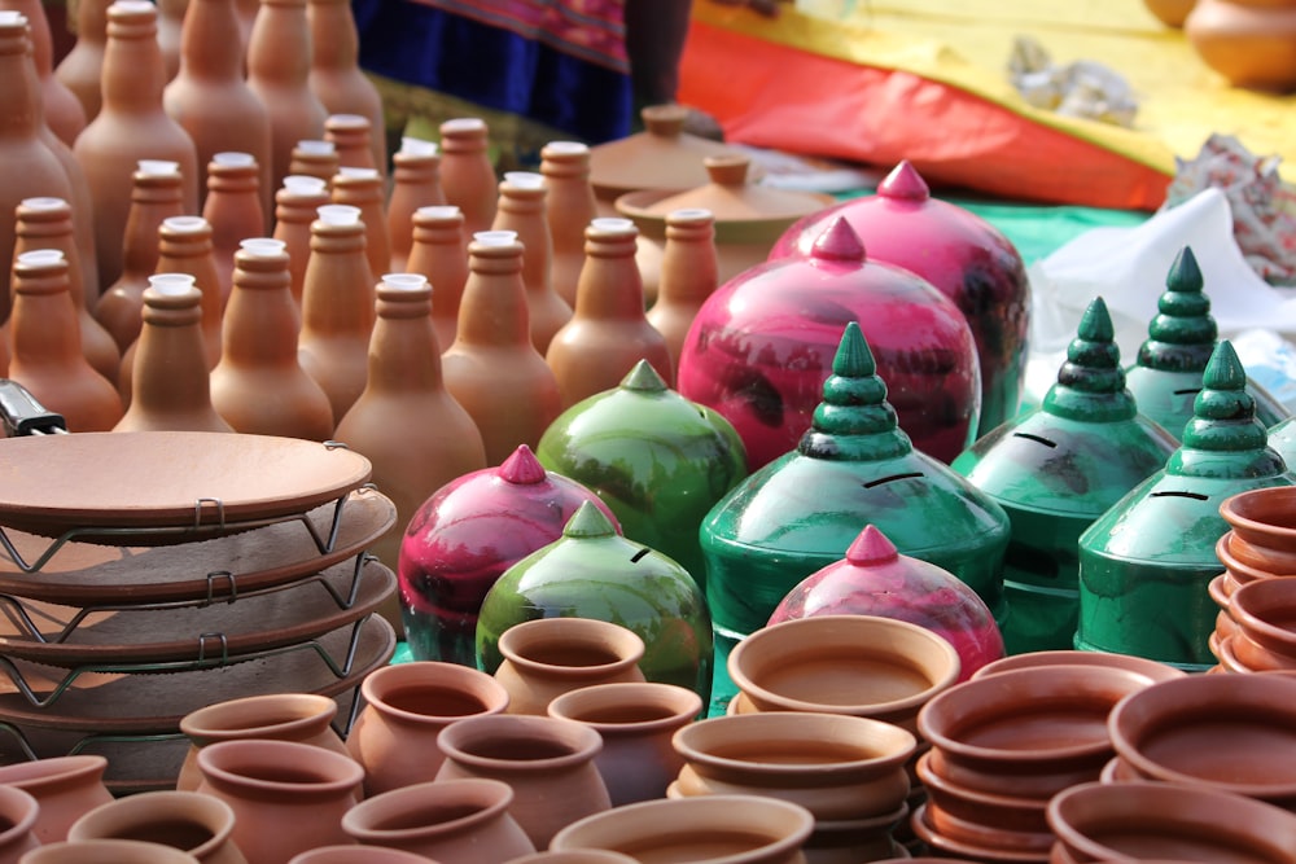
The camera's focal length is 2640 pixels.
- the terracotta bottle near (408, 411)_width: 0.1 m
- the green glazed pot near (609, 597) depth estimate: 1.6 m
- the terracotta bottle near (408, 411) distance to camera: 1.9 m
